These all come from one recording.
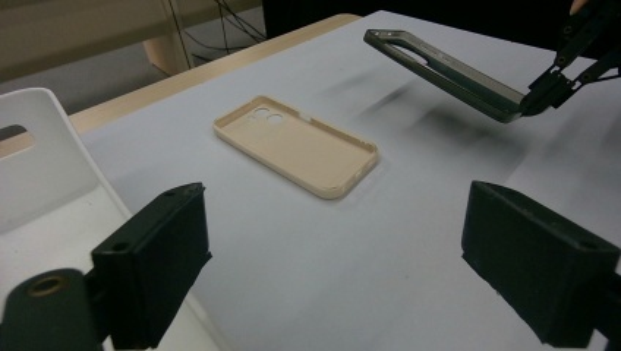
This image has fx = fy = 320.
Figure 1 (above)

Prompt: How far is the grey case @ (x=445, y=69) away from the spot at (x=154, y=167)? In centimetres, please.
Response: 30.1cm

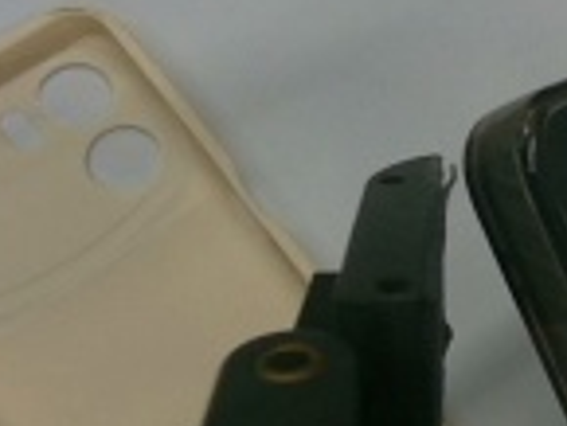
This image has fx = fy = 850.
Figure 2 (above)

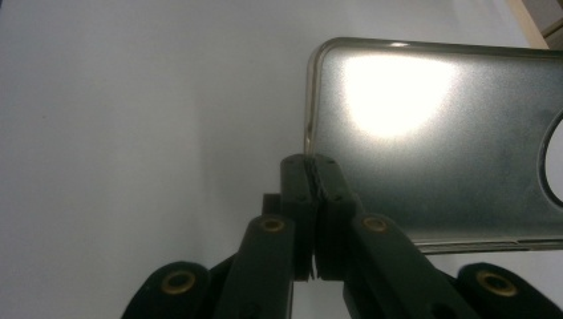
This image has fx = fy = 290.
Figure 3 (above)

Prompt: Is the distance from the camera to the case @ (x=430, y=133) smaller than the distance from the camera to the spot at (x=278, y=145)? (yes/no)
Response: yes

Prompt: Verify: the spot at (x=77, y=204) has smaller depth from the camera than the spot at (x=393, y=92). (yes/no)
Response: no

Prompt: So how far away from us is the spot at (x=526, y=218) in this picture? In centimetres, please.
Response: 12.4cm

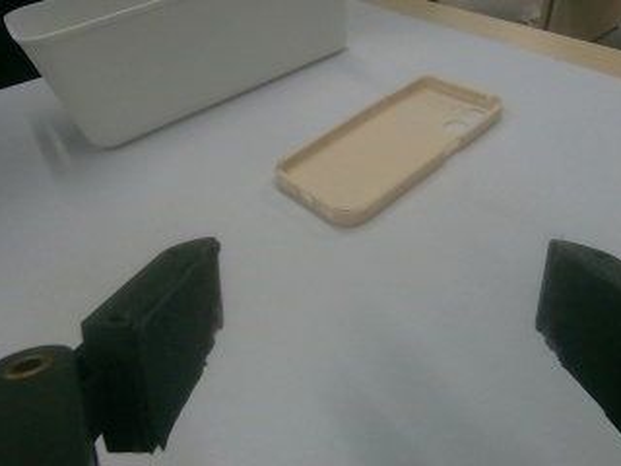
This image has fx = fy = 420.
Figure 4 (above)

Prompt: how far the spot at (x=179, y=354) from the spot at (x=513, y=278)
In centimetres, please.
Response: 18.2cm

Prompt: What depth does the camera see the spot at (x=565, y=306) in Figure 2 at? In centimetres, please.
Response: 8.9cm

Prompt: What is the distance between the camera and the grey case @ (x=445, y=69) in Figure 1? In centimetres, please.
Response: 31.1cm

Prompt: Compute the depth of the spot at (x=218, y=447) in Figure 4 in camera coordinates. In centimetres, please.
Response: 17.8cm

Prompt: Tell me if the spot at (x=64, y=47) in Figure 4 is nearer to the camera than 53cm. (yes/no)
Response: yes

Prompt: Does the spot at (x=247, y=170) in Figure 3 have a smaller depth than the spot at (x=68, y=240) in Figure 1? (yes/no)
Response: yes

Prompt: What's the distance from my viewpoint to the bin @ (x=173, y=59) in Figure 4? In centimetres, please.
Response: 33.8cm

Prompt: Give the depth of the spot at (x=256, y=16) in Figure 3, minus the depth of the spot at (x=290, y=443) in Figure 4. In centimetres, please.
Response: 4.8cm

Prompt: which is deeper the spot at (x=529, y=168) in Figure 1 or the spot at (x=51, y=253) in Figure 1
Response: the spot at (x=529, y=168) in Figure 1

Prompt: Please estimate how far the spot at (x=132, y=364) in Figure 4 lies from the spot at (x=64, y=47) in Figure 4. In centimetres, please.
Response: 30.8cm

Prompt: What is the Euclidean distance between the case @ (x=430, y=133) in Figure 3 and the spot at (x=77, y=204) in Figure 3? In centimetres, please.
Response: 16.1cm

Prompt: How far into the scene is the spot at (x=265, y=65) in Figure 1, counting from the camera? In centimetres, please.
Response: 46.5cm

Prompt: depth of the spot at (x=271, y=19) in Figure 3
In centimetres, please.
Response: 22.6cm

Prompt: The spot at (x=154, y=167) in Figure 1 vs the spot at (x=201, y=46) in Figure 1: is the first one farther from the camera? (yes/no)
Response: no

